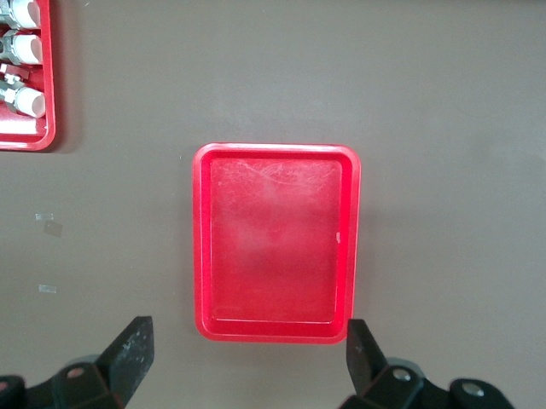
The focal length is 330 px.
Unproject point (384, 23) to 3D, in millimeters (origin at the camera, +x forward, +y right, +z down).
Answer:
(515, 172, -288)

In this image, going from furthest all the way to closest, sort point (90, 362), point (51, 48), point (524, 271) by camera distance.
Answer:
point (524, 271) > point (51, 48) > point (90, 362)

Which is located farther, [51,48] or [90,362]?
[51,48]

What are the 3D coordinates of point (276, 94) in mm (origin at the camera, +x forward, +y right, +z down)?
(534, 3, -181)

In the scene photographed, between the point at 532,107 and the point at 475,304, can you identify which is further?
the point at 475,304

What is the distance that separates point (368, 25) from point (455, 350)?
0.57 m

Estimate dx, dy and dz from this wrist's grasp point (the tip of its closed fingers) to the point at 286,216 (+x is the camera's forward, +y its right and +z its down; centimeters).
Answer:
(39.6, 2.9, -4.3)

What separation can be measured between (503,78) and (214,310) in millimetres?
615

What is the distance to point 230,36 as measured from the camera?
524 millimetres

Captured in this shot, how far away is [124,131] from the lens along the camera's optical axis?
54.8 centimetres

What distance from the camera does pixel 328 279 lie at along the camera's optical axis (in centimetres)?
57.2

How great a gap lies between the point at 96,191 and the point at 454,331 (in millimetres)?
671

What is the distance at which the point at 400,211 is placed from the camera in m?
0.56

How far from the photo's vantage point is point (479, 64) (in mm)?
520

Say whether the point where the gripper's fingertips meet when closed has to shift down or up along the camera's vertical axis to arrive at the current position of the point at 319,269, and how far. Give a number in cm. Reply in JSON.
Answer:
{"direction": "down", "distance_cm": 5.1}

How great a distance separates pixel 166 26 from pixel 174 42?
0.086 ft

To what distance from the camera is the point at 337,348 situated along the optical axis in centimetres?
59.0

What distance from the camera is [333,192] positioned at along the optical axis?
21.73 inches

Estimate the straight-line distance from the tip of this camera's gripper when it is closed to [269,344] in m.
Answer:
0.47

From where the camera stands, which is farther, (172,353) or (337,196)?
(172,353)

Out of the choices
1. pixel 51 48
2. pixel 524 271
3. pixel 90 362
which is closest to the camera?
pixel 90 362

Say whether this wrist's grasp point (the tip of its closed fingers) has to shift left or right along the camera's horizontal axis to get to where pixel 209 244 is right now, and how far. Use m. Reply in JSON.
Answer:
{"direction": "left", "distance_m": 0.101}

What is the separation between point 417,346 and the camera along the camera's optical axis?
58.6cm

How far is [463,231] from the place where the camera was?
1.827 feet

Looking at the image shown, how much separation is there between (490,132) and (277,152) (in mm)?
350

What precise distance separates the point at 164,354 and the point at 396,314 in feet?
1.39

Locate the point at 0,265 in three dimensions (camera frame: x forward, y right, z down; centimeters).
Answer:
(58.4, -49.0, 10.7)
